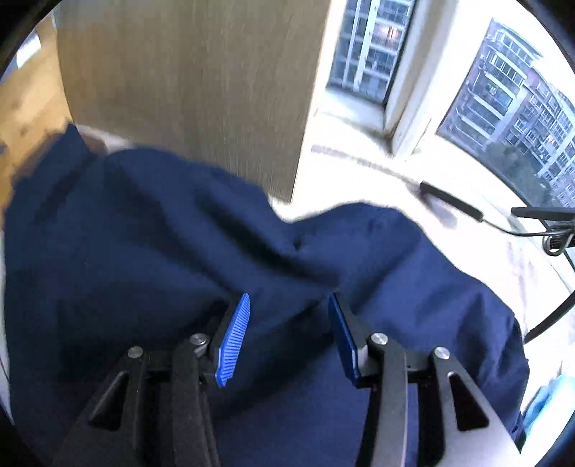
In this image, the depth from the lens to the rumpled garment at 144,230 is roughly 132 mm.
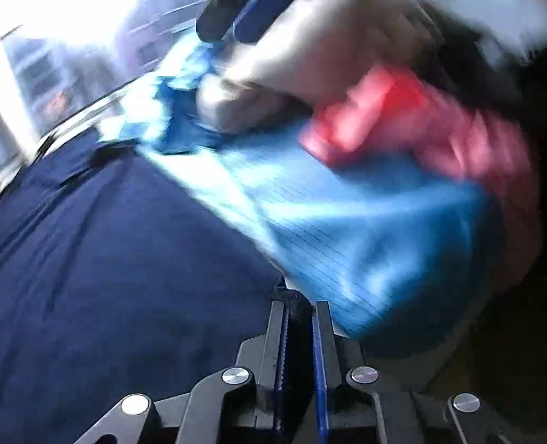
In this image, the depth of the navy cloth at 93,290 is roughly 216 mm.
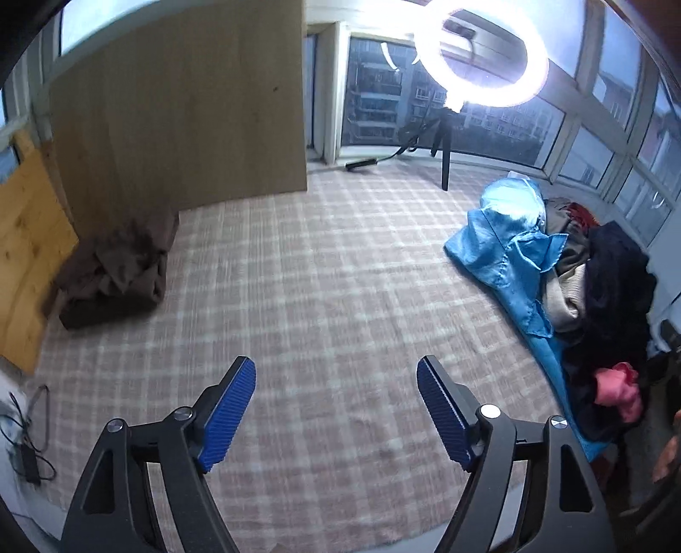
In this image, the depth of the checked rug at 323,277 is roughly 338 mm.
